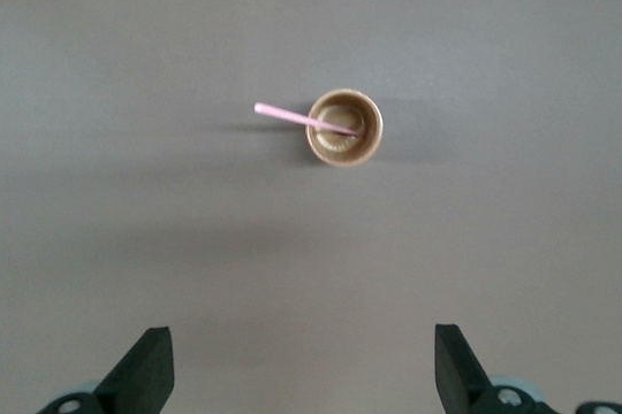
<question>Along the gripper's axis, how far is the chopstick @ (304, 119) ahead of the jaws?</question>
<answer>31.9 centimetres</answer>
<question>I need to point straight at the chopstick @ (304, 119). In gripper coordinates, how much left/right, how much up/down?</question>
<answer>left by 1.7 centimetres, up by 7.8 centimetres</answer>
